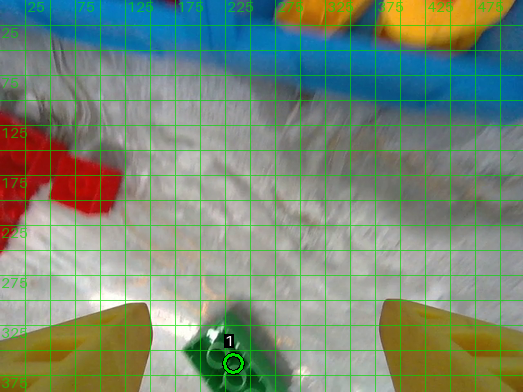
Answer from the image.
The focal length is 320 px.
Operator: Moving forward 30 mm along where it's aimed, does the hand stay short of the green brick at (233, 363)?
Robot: Yes.
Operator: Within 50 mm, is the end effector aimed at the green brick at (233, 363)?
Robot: No.
